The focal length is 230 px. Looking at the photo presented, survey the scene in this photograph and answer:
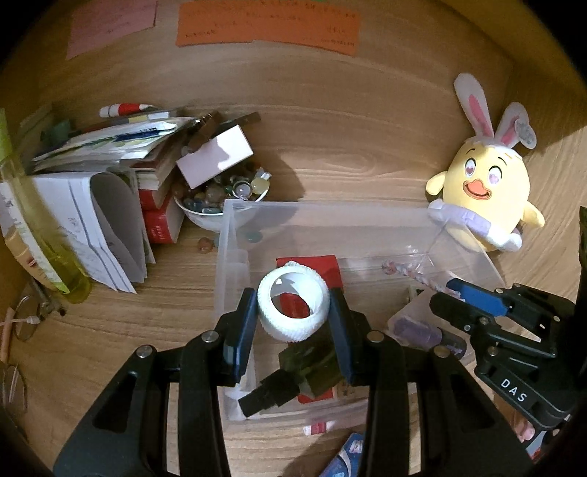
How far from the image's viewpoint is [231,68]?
195 mm

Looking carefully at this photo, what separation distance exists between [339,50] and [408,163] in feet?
0.68

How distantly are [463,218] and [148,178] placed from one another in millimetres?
364

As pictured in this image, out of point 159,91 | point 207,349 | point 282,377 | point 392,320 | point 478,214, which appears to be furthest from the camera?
point 478,214

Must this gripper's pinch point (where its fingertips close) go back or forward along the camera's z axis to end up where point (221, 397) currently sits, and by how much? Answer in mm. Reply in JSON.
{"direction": "back", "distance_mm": 51}

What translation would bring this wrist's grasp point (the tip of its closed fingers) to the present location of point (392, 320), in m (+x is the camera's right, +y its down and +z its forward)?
(0.082, 0.034, 0.035)

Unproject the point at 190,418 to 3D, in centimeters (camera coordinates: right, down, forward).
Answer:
(-2.6, 4.6, 3.9)

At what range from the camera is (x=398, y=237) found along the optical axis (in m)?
0.24

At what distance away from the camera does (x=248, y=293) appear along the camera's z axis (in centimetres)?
10.8

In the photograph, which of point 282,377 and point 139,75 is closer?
point 282,377

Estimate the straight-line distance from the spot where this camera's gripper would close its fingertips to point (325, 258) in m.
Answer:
0.08

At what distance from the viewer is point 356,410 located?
81 millimetres

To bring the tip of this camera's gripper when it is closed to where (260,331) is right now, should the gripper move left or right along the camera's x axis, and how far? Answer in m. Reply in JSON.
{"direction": "left", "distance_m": 0.028}

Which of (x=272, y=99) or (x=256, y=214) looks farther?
(x=272, y=99)

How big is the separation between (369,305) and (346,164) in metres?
0.20

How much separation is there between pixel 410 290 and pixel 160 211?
26.4cm

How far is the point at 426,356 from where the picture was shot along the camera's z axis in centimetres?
6.6

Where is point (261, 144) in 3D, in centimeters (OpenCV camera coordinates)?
(-4.1, -11.9, 27.0)

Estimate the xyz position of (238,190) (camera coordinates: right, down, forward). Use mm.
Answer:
(-57, -48, 225)

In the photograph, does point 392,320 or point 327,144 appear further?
point 327,144

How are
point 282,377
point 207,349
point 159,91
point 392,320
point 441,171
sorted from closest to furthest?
point 207,349
point 282,377
point 392,320
point 159,91
point 441,171

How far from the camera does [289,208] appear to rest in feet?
0.61

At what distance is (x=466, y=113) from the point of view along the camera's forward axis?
0.783ft

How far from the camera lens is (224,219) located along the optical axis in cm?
16.2

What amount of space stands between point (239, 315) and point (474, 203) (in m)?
0.32

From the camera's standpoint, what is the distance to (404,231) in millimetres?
233

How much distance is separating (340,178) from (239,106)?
17.6 cm
